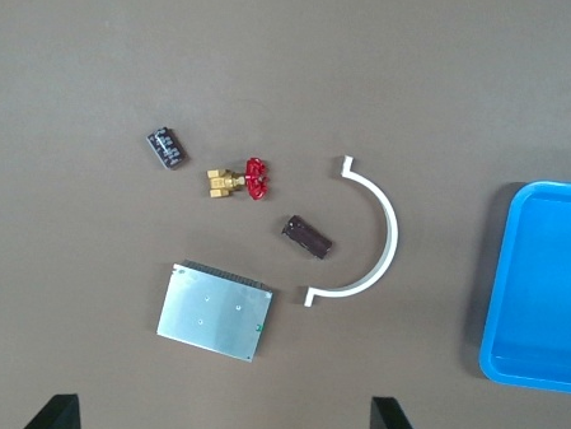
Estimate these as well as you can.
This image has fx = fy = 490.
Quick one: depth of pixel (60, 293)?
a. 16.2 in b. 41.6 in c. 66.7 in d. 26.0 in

d

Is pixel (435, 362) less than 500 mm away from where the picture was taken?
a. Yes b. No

b

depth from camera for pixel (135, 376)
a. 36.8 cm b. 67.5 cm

b

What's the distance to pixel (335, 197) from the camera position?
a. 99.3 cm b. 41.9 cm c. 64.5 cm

c

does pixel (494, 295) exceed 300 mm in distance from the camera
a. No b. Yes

b

